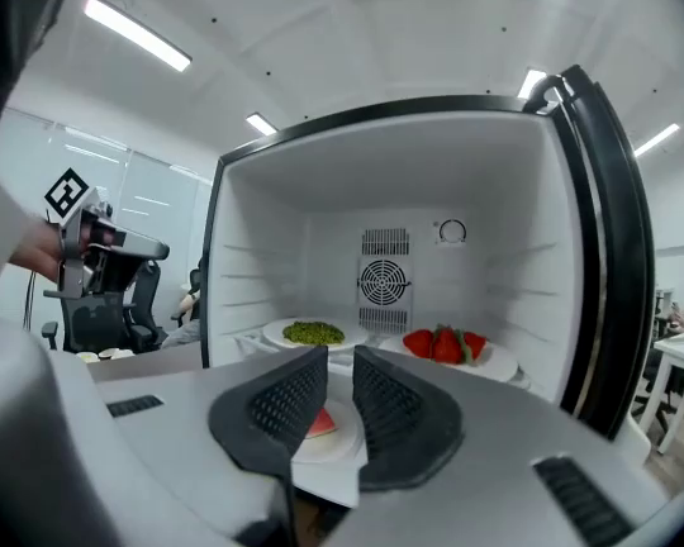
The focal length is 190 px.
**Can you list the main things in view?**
Open fridge, plates, red and green food, office chairs, ceiling lights

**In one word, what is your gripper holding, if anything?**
Nothing

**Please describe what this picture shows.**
A gripper with dark, textured fingers faces an open white fridge holding plates of red and green food, in a bright room with office chairs.

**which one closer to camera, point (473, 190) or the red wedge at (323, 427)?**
Point (473, 190), I think.

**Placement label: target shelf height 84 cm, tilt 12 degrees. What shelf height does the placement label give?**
The label gives a shelf height of 84 cm.

